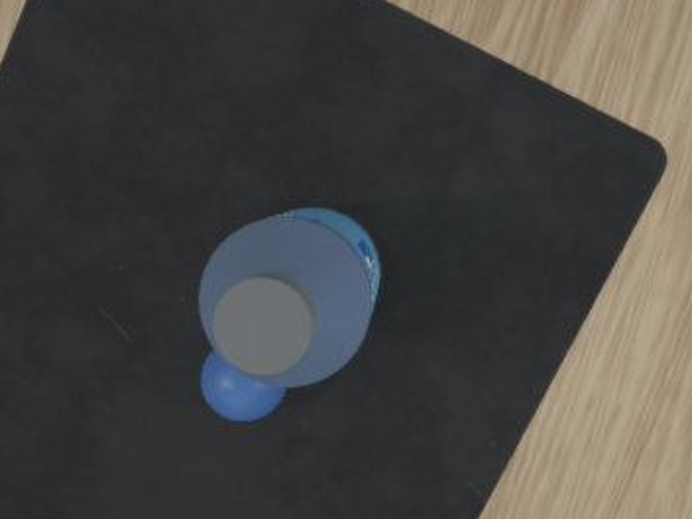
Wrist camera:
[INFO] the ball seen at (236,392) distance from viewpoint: 347 mm
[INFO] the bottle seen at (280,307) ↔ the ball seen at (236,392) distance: 124 mm
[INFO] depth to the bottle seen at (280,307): 235 mm
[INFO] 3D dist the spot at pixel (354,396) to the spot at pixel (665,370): 155 mm
